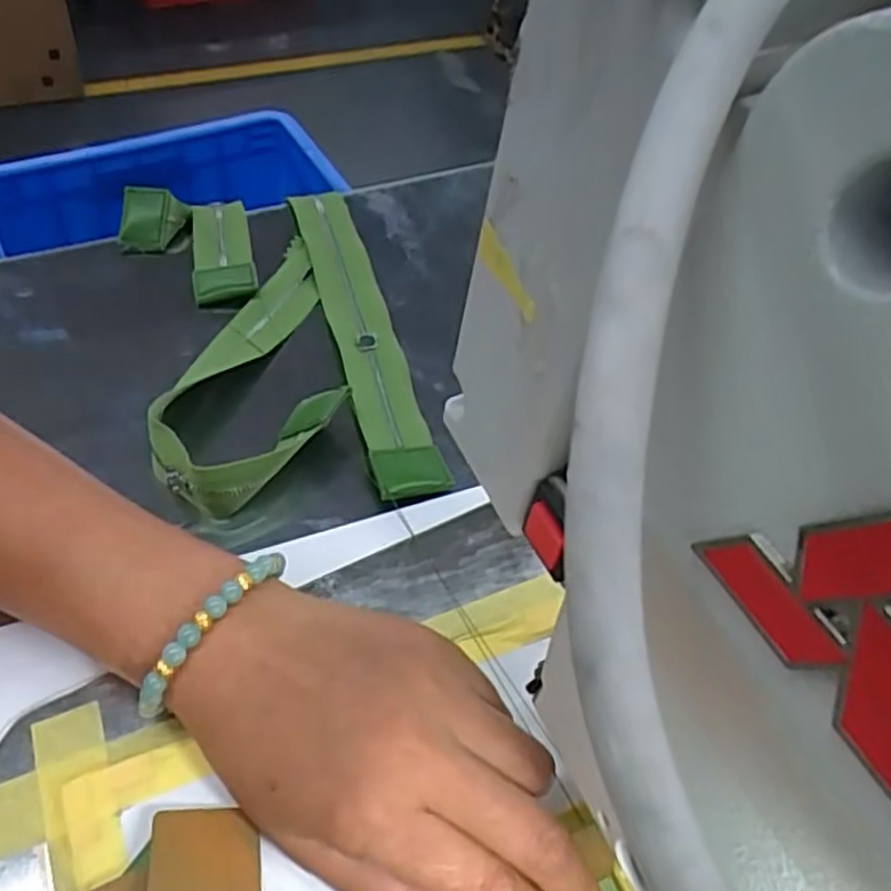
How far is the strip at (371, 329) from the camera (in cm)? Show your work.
Endpoints: (305, 195), (420, 496)
Actual span ~ 17.0 cm
Span in pixels = sqrt((420 - 305)**2 + (496 - 195)**2) = 322 px
Focal length ~ 770 px
Distance = focal length * actual span / span in pixels = 770 * 17.0 / 322 = 40.7 cm
